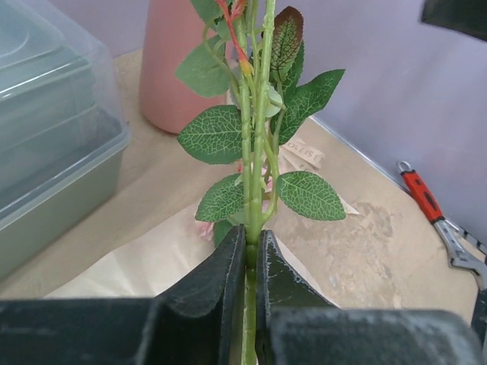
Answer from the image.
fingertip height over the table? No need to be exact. 11 inches.
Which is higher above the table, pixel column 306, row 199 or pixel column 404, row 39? Pixel column 306, row 199.
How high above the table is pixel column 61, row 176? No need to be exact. 4 inches.
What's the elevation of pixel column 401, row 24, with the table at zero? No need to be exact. 8 inches.
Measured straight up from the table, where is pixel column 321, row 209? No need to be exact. 12 inches.
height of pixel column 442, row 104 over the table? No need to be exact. 6 inches.
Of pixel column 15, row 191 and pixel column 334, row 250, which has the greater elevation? Pixel column 15, row 191.
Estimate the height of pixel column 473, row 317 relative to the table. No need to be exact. 0 inches.
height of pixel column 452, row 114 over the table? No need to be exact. 5 inches.
